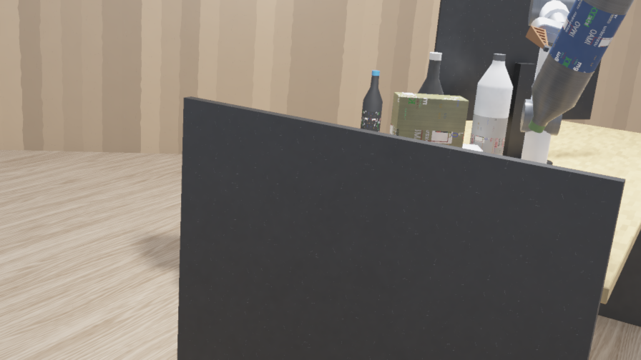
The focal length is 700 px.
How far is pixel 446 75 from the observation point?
6.054 ft

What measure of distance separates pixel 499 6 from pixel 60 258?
75.52 inches

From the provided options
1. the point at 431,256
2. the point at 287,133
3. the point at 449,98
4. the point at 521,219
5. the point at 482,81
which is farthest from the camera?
the point at 482,81

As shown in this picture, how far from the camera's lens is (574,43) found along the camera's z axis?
1231mm

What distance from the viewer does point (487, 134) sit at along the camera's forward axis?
1.78m

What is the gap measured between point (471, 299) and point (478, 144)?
837mm

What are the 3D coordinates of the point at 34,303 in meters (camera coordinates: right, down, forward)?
(-0.975, 0.421, 2.381)

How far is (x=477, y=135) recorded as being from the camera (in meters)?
1.80

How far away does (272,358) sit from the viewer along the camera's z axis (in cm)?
124.3

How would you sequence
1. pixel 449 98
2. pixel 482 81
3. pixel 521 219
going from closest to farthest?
1. pixel 521 219
2. pixel 449 98
3. pixel 482 81

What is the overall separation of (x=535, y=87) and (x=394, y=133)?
333 mm

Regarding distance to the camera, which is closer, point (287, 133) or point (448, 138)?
point (287, 133)

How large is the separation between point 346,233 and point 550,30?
0.60 m

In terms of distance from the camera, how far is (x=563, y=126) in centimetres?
262.7

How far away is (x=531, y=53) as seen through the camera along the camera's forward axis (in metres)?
1.94

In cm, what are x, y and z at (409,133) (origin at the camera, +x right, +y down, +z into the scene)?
(19.4, -10.1, 152.2)

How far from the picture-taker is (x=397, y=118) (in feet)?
4.96

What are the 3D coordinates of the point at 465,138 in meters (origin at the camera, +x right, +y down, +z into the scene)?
(0.469, -0.133, 2.261)

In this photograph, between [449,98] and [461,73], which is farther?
[461,73]

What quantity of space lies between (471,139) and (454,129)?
304 millimetres

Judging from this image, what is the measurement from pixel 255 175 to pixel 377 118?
1542 mm

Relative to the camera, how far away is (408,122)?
59.61 inches
